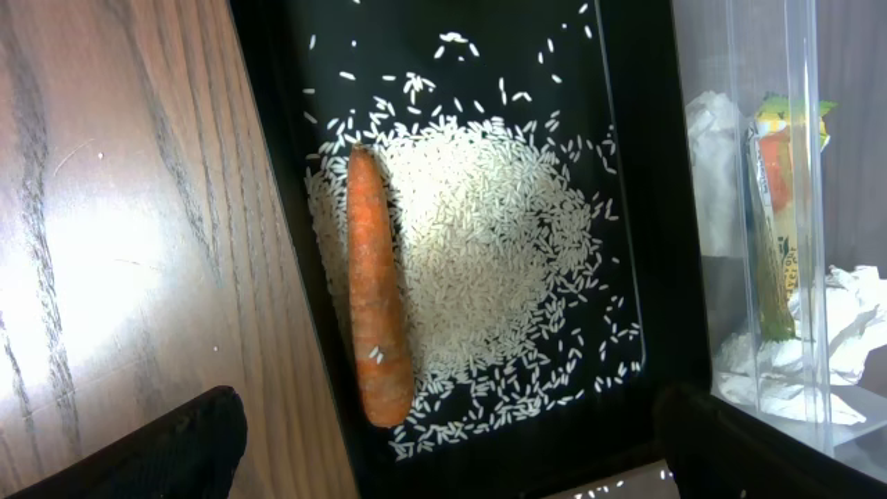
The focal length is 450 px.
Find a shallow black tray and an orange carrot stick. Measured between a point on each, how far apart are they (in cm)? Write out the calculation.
Shallow black tray: pixel (277, 125), depth ~ 20.4 cm
Orange carrot stick: pixel (377, 290), depth ~ 20.3 cm
Gap across the image ~ 8.8 cm
Depth gap = 20.4 - 20.3 = 0.1 cm
Straight-line distance = sqrt(gap across the image**2 + depth gap**2) = sqrt(8.8**2 + 0.1**2) = 8.8 cm
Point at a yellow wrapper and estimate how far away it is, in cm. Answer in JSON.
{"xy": [776, 208], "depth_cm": 23.7}
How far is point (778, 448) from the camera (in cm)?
6.5
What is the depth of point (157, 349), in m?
0.206
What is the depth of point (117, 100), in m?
0.190
